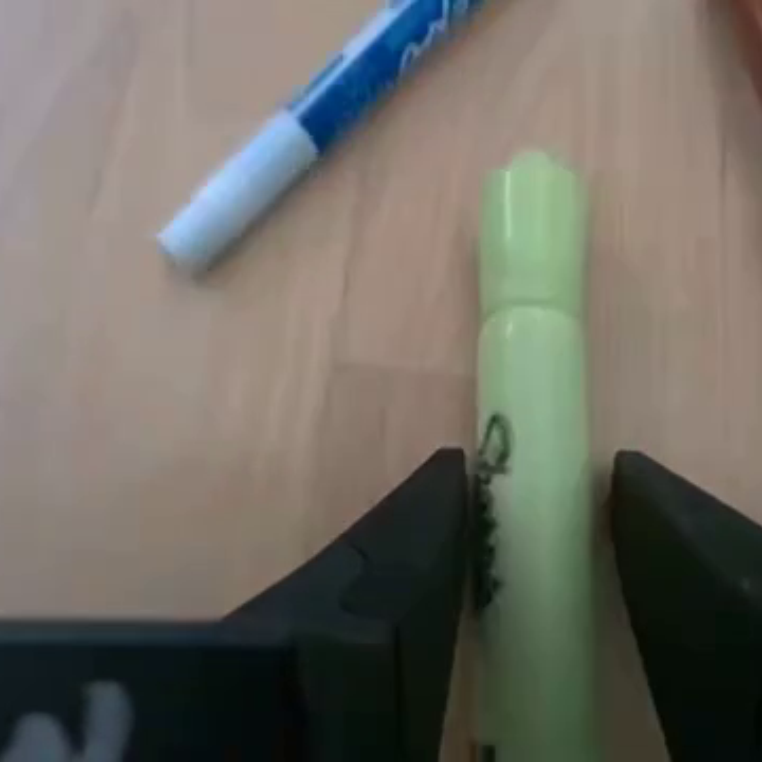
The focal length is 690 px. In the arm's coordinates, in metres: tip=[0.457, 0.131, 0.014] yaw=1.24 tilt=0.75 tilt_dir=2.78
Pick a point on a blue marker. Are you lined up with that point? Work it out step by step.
Blue marker: at (240, 191)
Spot straight below the gripper: (541, 499)
Gap right in the image ≈ -0.050 m
Gap up in the image ≈ 0.050 m
Image right, in the arm's axes = (cos(yaw), sin(yaw)) = (cos(1.24), sin(1.24)) = (0.325, 0.946)
Image up, in the arm's axes = (-sin(yaw), cos(yaw)) = (-0.946, 0.325)
Move = gap right * image right + gap up * image up = -0.050 * (0.325, 0.946) + 0.050 * (-0.946, 0.325) = (-0.064, -0.031) m
Goal = tip + move = (0.457, 0.131) + (-0.064, -0.031) = (0.393, 0.100) m
Length of the move = sqrt((-0.064)^2 + (-0.031)^2) = 0.071 m
Lined up (within 0.02 m)? 0.071 >= 0.02, so no
